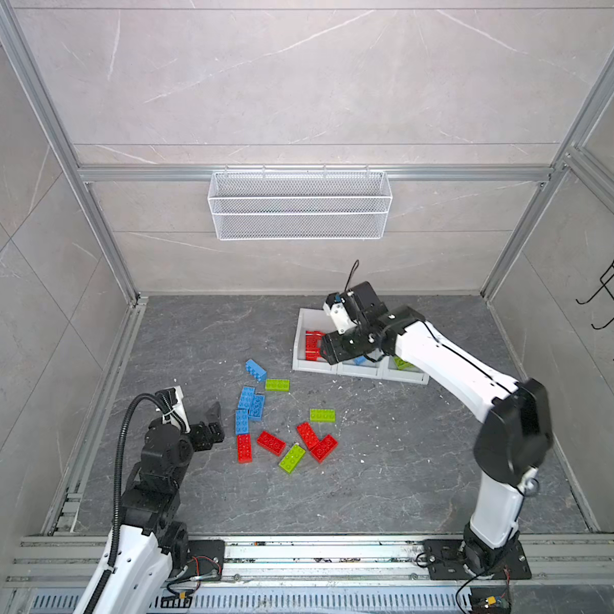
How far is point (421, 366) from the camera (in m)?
0.600
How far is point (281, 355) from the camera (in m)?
1.080
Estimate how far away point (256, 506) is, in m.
0.821
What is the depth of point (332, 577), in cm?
74.3
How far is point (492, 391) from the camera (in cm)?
50.7
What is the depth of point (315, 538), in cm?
78.8
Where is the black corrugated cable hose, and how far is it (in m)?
(150, 395), 0.626 m
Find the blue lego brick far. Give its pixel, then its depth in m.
(258, 372), 1.011 m
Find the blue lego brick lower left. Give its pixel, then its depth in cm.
(242, 414), 93.9 cm
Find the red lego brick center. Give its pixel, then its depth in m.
(305, 431), 0.911 m
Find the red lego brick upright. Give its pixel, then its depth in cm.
(244, 443), 89.4 cm
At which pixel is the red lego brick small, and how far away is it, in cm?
(273, 444), 89.1 cm
